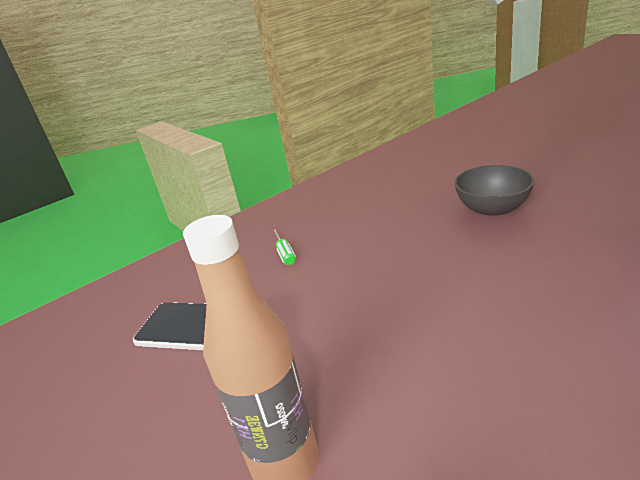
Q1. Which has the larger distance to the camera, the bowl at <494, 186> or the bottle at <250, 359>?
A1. The bowl

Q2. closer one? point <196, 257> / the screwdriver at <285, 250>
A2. Point <196, 257>

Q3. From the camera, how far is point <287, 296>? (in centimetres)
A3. 60.2 cm

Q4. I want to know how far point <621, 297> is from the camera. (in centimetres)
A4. 50.4 cm

